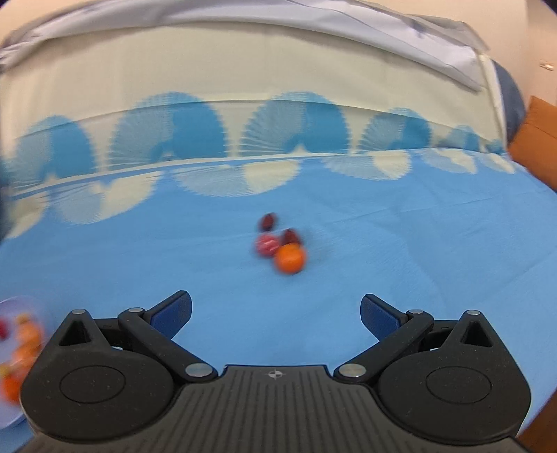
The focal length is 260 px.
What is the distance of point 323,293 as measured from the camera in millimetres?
290

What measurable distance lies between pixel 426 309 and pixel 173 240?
0.35 meters

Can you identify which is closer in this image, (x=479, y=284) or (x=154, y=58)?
(x=479, y=284)

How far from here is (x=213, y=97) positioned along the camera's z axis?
0.49 metres

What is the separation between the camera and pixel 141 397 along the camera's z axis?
0.04 m

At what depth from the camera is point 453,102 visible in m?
0.62

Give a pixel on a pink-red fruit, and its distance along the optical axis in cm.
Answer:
(265, 245), 33.3 cm

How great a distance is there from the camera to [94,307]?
0.26 metres

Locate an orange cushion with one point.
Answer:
(536, 146)

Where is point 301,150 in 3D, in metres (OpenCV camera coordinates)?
(0.058, -0.199, 0.595)

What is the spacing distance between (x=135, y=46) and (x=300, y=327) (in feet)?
1.97

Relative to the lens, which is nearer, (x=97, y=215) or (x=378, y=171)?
(x=97, y=215)

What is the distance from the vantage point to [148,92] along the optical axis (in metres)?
0.44

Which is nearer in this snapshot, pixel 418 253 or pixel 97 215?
pixel 418 253

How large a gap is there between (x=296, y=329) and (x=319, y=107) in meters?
0.50

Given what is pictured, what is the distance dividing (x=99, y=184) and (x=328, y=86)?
0.57 m

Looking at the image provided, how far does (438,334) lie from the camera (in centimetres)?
7.6

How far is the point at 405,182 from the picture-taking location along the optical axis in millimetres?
512

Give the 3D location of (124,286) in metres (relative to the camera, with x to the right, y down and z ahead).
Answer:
(-0.196, 0.067, 0.290)
